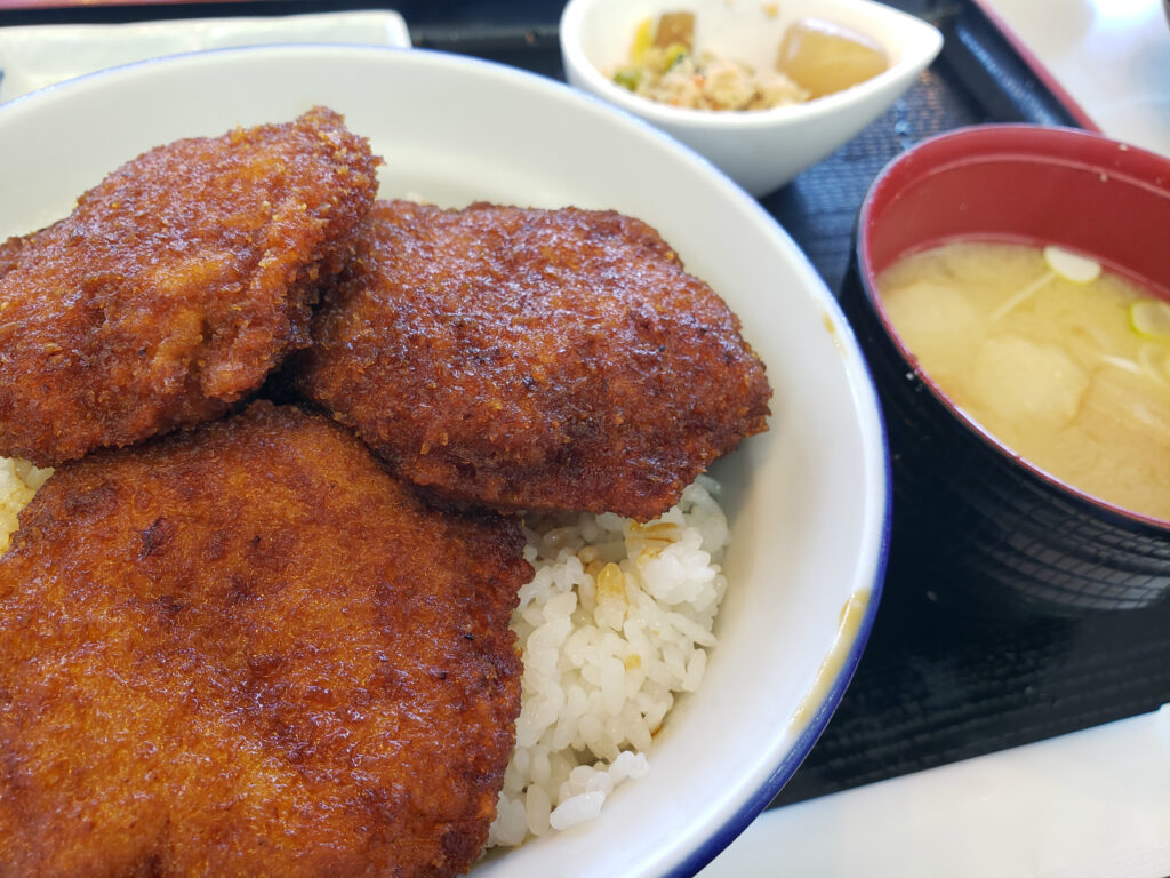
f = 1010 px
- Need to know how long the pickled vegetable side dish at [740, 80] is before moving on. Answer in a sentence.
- The actual length of the pickled vegetable side dish at [740, 80] is close to 79 millimetres.
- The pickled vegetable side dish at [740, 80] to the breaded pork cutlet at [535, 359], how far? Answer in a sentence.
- The vector from the pickled vegetable side dish at [740, 80] to the breaded pork cutlet at [535, 359] has a length of 158 millimetres.
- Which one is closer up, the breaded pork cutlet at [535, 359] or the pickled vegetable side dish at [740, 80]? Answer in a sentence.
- Weighing the breaded pork cutlet at [535, 359] against the pickled vegetable side dish at [740, 80] for camera distance, the nearer is the breaded pork cutlet.
